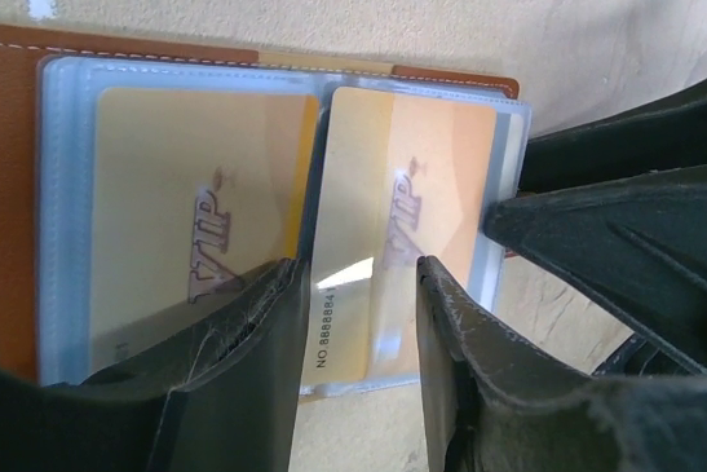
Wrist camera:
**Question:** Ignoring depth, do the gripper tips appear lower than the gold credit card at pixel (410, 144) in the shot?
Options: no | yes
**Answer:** yes

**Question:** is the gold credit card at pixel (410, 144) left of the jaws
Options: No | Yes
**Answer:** No

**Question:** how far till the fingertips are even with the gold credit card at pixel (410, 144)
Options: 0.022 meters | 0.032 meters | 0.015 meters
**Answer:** 0.032 meters

